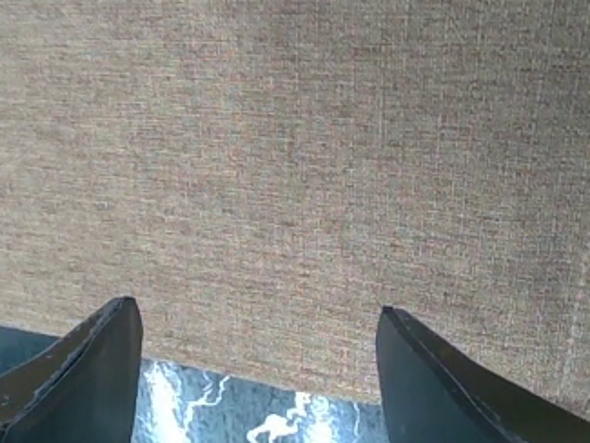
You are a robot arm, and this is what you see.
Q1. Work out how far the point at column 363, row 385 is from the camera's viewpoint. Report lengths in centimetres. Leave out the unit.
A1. 23.8

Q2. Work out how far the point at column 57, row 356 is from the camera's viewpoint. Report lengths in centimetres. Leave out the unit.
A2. 10.8

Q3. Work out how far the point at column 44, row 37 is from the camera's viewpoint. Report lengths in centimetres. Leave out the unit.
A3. 22.5

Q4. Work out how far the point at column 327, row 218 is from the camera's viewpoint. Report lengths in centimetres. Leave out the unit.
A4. 21.6

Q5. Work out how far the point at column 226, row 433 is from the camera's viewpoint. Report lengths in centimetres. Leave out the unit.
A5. 27.1

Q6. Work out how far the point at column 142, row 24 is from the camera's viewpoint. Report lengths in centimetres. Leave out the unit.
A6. 21.1

